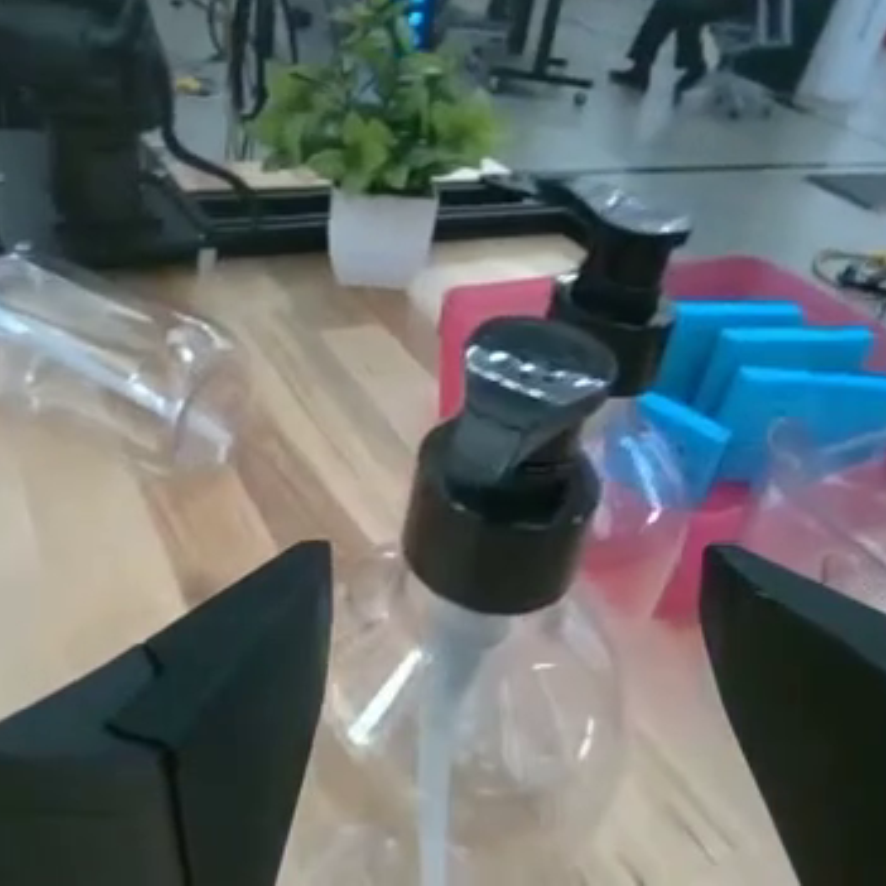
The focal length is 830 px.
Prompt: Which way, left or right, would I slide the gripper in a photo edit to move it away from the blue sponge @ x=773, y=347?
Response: left

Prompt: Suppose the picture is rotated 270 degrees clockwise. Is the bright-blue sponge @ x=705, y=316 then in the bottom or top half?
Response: top

